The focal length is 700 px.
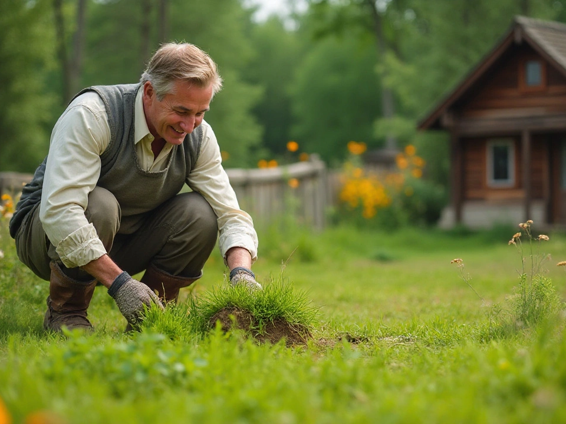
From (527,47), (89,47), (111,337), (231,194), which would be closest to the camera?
(111,337)

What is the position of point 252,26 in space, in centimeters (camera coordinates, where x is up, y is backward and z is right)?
(1274, -4791, -211)

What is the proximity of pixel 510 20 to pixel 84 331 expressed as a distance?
795 inches

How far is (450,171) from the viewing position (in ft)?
69.5

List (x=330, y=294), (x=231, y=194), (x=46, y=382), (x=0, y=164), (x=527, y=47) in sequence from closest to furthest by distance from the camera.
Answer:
(x=46, y=382) < (x=231, y=194) < (x=330, y=294) < (x=527, y=47) < (x=0, y=164)

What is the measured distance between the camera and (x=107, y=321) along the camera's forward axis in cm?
410

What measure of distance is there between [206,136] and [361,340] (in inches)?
57.3

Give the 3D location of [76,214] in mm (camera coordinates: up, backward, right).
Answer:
(-10, -3360, -986)

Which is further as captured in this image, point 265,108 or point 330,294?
point 265,108

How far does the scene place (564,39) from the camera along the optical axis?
15604 millimetres

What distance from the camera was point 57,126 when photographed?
11.6ft

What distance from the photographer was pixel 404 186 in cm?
1684

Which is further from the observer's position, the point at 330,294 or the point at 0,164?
the point at 0,164

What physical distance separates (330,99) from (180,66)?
123 feet

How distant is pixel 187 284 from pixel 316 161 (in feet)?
32.0

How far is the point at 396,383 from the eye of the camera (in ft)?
7.89

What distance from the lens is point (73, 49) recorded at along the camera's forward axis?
17550 mm

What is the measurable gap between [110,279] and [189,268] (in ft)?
2.42

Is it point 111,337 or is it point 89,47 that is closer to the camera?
point 111,337

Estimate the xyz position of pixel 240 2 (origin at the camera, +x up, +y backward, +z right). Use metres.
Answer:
(9.77, -32.52, -1.96)

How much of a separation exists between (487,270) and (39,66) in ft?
60.2

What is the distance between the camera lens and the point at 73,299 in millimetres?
3780

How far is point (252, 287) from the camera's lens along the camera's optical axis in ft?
11.0
